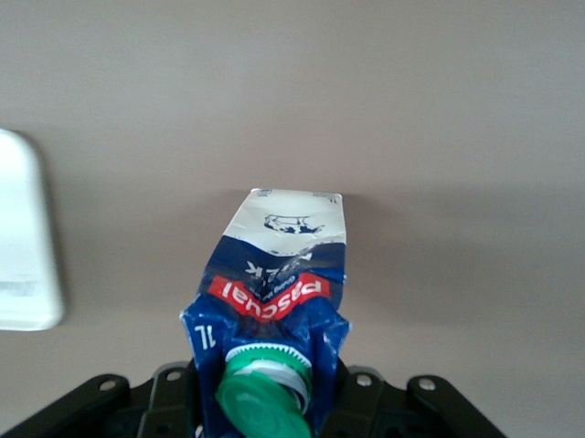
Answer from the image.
The straight-line distance between the surface at 2,227 and the carton at 273,301 is 15 in.
The actual distance between the surface at 196,363 and the surface at 464,153 is close to 11 in.
Given the carton at 273,301 and the surface at 2,227, the farther one from the lens is the surface at 2,227.
Of the surface at 196,363 and the surface at 464,153, the one with the larger depth is the surface at 464,153.
